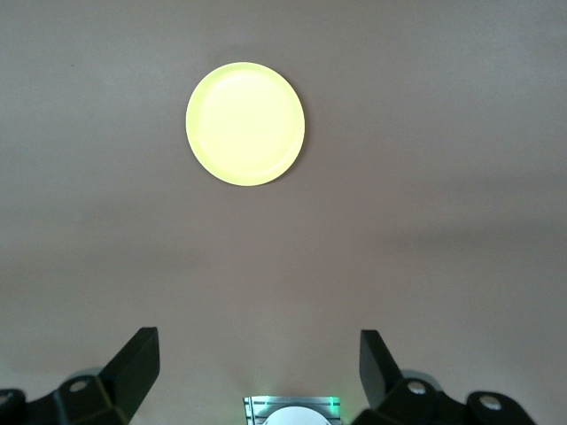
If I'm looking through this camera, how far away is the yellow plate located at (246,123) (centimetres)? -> About 54.0 centimetres.
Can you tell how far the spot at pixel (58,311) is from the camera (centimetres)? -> Approximately 68.0 centimetres.
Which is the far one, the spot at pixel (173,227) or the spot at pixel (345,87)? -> My answer is the spot at pixel (173,227).
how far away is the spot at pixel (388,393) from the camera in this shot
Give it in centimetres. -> About 10.9 centimetres from the camera.
